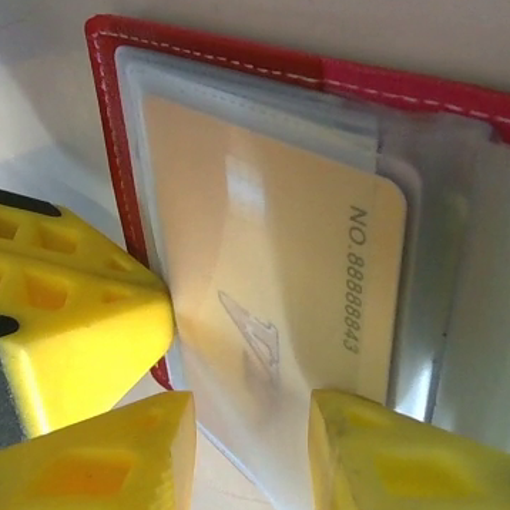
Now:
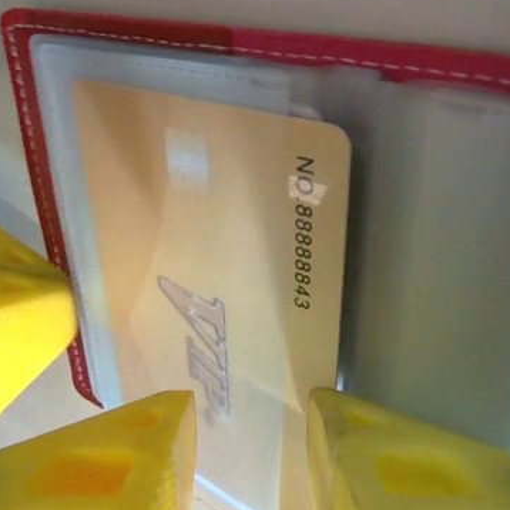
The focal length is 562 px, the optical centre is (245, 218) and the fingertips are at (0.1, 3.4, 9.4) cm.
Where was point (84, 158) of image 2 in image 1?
[161, 172]
